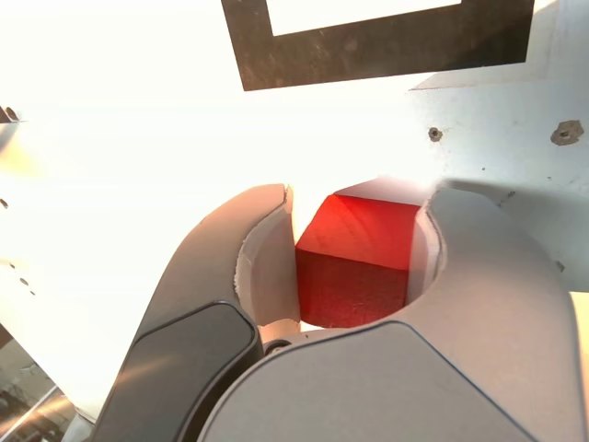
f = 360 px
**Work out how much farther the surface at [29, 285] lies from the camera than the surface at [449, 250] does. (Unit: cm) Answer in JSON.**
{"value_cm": 28.4}

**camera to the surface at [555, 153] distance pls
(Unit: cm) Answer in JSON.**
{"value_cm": 11.4}

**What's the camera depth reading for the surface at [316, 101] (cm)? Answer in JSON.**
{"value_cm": 13.6}

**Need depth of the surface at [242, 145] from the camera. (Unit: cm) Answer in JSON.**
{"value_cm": 16.1}

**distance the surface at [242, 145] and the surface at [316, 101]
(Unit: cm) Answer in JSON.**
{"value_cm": 4.2}

